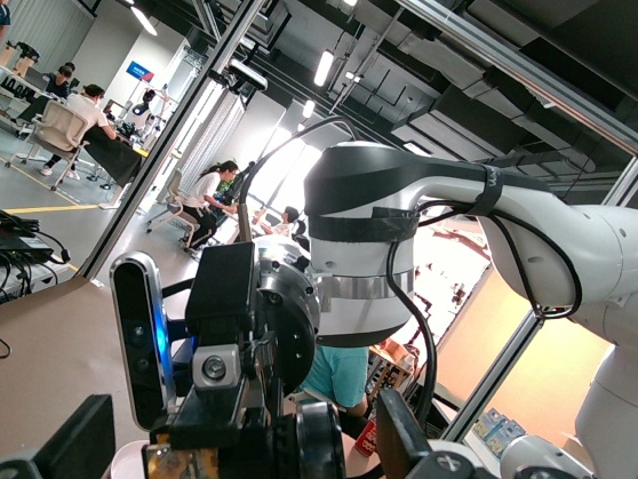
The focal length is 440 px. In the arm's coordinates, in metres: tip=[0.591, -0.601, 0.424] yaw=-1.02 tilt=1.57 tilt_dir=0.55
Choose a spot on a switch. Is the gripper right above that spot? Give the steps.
Switch: pixel (186, 474)
Spot straight below the gripper: (240, 411)
Gap right in the picture ≈ -0.005 m
Gap up in the picture ≈ -0.009 m
Picture right, in the arm's axes = (cos(yaw), sin(yaw)) = (cos(-1.02), sin(-1.02)) = (0.523, -0.852)
Picture up, in the arm's axes = (-sin(yaw), cos(yaw)) = (0.852, 0.523)
Move = gap right × picture right + gap up × picture up = -0.005 × (0.523, -0.852) + (-0.009) × (0.852, 0.523) = (-0.010, 0.000) m
New position = tip + move = (0.591, -0.601) + (-0.010, 0.000) = (0.581, -0.601) m
Distance to move = √((-0.010)² + 0.000²) = 0.010 m
Lined up (within 0.02 m)? 0.010 < 0.02, so yes
